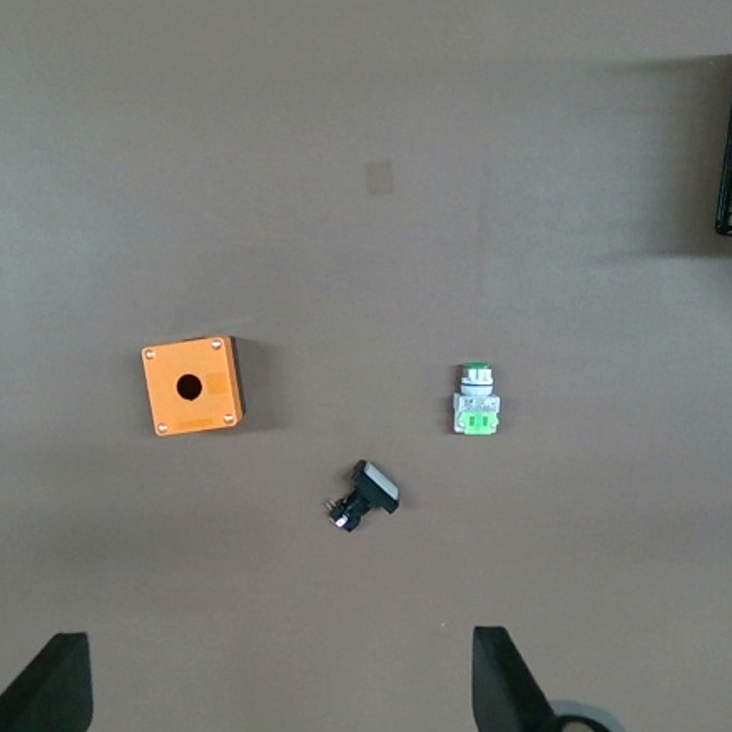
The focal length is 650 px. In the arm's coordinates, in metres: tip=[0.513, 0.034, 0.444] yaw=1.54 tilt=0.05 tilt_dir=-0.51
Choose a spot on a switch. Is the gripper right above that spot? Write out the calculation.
Switch: at (475, 405)
Going straight down, the gripper lands at: (327, 400)
Error right in the image ~ 0.133 m
Error up in the image ~ -0.002 m
Image right, in the arm's axes = (cos(yaw), sin(yaw)) = (cos(1.54), sin(1.54)) = (0.031, 1.000)
Image up, in the arm's axes = (-sin(yaw), cos(yaw)) = (-1.000, 0.031)
Move = error right * image right + error up * image up = 0.133 * (0.031, 1.000) + (-0.002) * (-1.000, 0.031) = (0.006, 0.133) m
Target = tip + move = (0.513, 0.034) + (0.006, 0.133) = (0.519, 0.167) m
Distance to move = sqrt(0.006**2 + 0.133**2) = 0.133 m
Lined up (within 0.02 m)? 0.133 >= 0.02, so no
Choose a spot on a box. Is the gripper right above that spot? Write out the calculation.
Box: at (191, 388)
Going straight down, the gripper lands at: (327, 400)
Error right in the image ~ -0.116 m
Error up in the image ~ 0.019 m
Image right, in the arm's axes = (cos(yaw), sin(yaw)) = (cos(1.54), sin(1.54)) = (0.031, 1.000)
Image up, in the arm's axes = (-sin(yaw), cos(yaw)) = (-1.000, 0.031)
Move = error right * image right + error up * image up = -0.116 * (0.031, 1.000) + 0.019 * (-1.000, 0.031) = (-0.023, -0.115) m
Target = tip + move = (0.513, 0.034) + (-0.023, -0.115) = (0.490, -0.081) m
Distance to move = sqrt((-0.023)**2 + (-0.115)**2) = 0.117 m
Lined up (within 0.02 m)? 0.117 >= 0.02, so no
